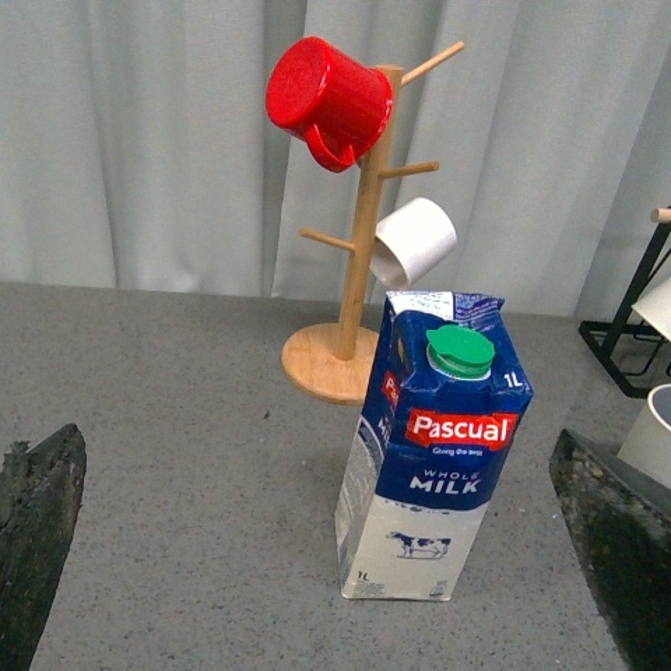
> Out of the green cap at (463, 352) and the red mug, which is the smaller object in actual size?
the green cap
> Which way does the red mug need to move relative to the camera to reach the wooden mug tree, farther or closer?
farther
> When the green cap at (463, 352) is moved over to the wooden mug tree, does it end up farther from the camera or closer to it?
farther
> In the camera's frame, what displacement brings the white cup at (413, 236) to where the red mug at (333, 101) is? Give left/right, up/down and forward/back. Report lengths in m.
left: 0.088 m / up: 0.072 m / back: 0.119 m
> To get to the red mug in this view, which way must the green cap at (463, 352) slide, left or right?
left
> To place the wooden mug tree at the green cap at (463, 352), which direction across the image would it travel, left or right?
right
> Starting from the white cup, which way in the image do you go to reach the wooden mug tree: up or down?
down
